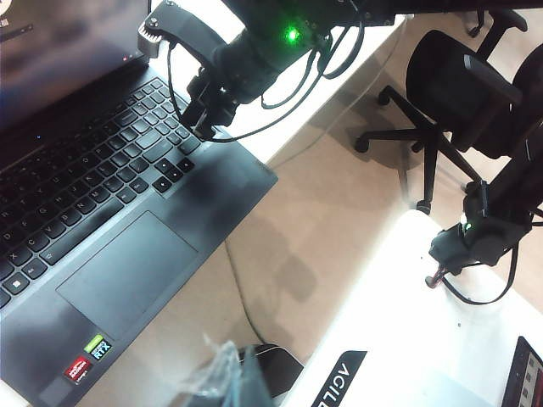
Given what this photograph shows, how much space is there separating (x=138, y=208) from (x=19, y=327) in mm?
157

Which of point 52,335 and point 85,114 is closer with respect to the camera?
point 52,335

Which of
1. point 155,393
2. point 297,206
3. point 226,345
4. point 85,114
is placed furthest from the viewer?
point 297,206

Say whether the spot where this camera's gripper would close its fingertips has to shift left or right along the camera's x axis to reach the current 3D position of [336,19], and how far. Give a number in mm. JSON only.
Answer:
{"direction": "right", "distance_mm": 56}

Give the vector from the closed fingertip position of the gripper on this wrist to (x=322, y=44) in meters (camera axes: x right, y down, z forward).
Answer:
(0.047, -0.177, 0.240)

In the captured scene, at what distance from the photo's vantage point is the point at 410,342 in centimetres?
50.7

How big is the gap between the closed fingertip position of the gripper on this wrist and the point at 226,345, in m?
1.13

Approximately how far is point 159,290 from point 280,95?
0.37 meters

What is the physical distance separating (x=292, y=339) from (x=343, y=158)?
81.6 cm

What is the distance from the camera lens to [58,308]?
0.36 m

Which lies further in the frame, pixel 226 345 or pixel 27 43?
pixel 226 345

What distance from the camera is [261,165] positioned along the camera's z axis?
0.53m

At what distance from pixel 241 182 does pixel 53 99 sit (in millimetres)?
231

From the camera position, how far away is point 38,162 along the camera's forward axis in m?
0.41

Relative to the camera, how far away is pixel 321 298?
1.34 m

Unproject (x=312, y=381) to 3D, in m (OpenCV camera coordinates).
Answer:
(0.038, 0.201, 0.439)

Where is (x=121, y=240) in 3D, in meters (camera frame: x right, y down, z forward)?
(-0.166, 0.038, 0.408)

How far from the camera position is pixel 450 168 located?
1.92 metres

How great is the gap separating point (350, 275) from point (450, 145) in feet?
2.62

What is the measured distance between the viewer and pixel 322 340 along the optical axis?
1.593ft

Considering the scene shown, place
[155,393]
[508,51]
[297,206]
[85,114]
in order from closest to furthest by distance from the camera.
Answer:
[85,114] < [155,393] < [297,206] < [508,51]

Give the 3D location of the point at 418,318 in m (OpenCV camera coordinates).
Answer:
(0.192, 0.156, 0.530)

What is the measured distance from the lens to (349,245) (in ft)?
4.89

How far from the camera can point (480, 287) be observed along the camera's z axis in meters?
0.59

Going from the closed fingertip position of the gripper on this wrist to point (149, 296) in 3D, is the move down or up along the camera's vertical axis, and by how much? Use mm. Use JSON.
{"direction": "down", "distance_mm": 56}

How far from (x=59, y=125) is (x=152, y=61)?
16.4 centimetres
